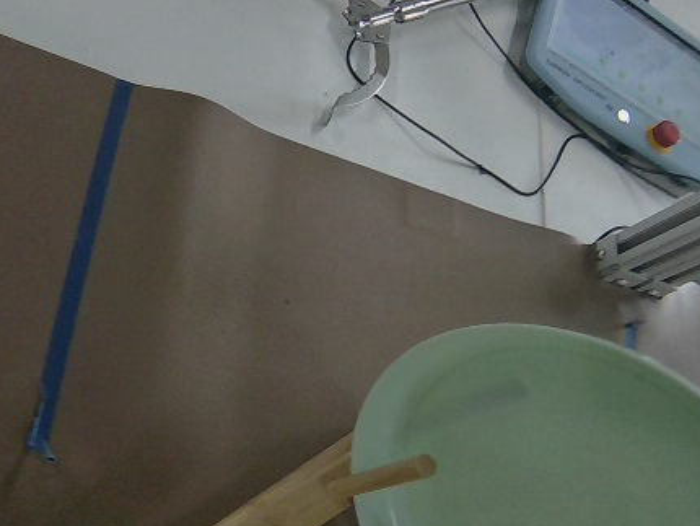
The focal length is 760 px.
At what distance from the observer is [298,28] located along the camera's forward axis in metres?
0.684

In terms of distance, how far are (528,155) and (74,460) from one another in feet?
1.780

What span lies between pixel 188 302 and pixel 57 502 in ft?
0.408

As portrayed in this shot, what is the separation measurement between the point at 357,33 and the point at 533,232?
264 millimetres

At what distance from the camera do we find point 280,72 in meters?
0.657

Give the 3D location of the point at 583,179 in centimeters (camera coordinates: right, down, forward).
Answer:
(24.3, -8.7, 78.9)

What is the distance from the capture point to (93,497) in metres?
0.373

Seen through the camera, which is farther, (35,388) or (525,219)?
(525,219)

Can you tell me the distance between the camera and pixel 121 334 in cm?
40.7

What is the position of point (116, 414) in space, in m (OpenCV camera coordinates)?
(-0.121, 0.078, 0.392)

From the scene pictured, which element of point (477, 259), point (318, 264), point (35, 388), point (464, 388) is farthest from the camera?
point (477, 259)

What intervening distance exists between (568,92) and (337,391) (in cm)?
47.3

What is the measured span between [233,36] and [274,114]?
7.8 cm

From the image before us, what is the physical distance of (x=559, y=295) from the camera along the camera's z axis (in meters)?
0.565

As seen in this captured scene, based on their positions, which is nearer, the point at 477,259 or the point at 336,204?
the point at 336,204

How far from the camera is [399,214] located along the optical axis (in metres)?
0.523

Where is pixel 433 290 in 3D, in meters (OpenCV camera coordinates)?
(0.057, 0.019, 0.515)

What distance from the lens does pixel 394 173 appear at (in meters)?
0.675

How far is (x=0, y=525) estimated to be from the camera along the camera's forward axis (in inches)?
13.80

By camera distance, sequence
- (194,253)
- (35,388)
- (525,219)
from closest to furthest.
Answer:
(35,388) → (194,253) → (525,219)

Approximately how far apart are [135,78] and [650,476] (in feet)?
1.501

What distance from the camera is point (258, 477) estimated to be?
414 mm

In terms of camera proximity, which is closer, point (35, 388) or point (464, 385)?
point (464, 385)
